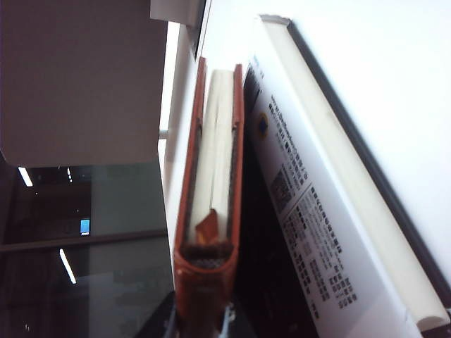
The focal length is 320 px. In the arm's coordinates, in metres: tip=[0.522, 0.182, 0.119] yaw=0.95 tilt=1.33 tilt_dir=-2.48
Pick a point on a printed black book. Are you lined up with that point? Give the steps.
Printed black book: at (310, 212)
Spot straight below the gripper: (364, 270)
Error right in the picture ≈ -0.034 m
Error up in the picture ≈ 0.006 m
Picture right, in the arm's axes = (cos(yaw), sin(yaw)) = (cos(0.95), sin(0.95)) = (0.582, 0.813)
Picture up, in the arm's axes = (-sin(yaw), cos(yaw)) = (-0.813, 0.582)
Move = error right × picture right + error up × picture up = -0.034 × (0.582, 0.813) + 0.006 × (-0.813, 0.582) = (-0.025, -0.024) m
Goal = tip + move = (0.522, 0.182) + (-0.025, -0.024) = (0.497, 0.158) m
Distance to move = √((-0.025)² + (-0.024)²) = 0.035 m
Lined up (within 0.02 m)? 0.035 ≥ 0.02, so no
